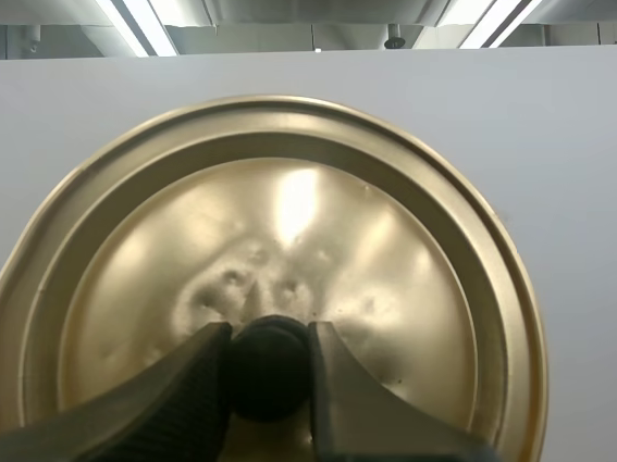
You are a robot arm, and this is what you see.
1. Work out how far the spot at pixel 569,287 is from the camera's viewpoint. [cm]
41
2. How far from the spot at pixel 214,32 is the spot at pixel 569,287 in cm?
310
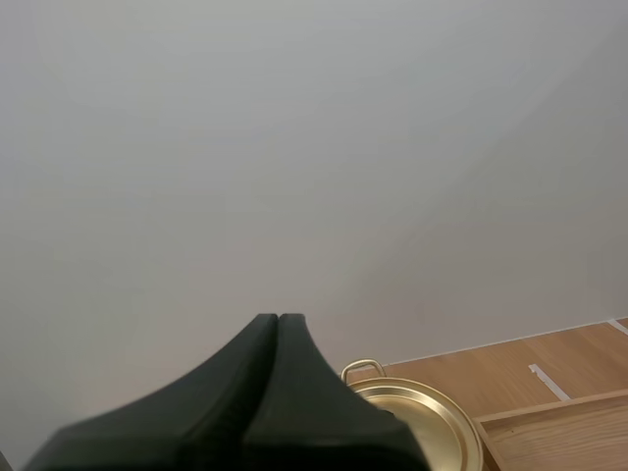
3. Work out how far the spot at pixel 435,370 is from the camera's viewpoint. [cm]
55
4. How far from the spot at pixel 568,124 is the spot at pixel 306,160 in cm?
34
